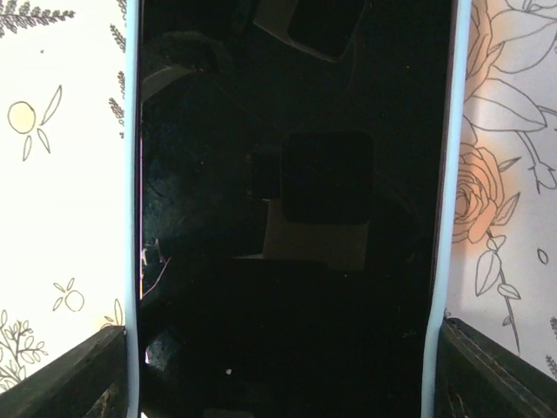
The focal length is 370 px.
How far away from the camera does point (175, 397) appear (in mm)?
96

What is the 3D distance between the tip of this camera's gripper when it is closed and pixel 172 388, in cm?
3.1

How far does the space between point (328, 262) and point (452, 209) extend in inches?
1.29

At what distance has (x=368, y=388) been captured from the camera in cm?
9.4

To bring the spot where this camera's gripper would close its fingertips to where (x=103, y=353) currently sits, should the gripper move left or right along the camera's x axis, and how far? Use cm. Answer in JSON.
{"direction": "left", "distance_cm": 3.6}

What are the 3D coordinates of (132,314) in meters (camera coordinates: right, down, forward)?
(-0.038, 0.027, 0.096)

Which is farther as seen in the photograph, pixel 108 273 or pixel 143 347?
pixel 108 273

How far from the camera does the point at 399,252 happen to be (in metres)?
0.091

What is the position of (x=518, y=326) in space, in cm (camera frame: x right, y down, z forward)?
(6.3, 3.1, 9.7)

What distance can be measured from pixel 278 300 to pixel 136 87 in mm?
64

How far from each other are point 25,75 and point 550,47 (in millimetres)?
135

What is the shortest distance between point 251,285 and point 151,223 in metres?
0.030

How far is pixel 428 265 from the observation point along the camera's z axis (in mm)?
91

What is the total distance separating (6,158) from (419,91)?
0.109 metres

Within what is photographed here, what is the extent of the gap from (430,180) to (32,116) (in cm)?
10.5

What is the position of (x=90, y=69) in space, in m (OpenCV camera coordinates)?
(-0.050, -0.037, 0.098)

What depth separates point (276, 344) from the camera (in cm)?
9.4

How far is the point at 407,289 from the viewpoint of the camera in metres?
0.092

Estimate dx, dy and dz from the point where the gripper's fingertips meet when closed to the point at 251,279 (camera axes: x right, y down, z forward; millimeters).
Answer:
(-7, -17, -2)

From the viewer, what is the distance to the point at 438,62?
8.8cm

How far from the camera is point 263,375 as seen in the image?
94 mm

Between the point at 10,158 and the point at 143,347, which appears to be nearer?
the point at 143,347

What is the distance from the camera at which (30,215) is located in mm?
101
